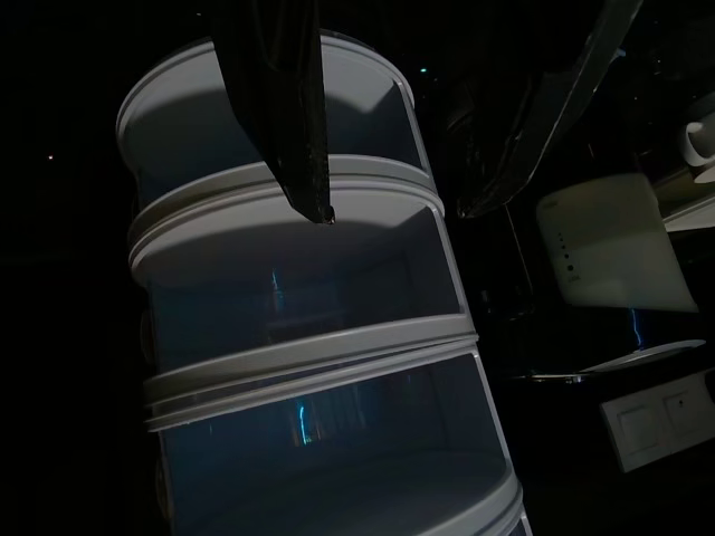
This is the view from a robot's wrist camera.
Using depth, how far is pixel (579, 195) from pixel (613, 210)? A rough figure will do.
About 35 mm.

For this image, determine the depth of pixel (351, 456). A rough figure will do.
About 388 mm.

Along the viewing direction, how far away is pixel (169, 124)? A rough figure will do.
About 293 mm.

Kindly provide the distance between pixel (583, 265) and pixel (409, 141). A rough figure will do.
About 220 mm.

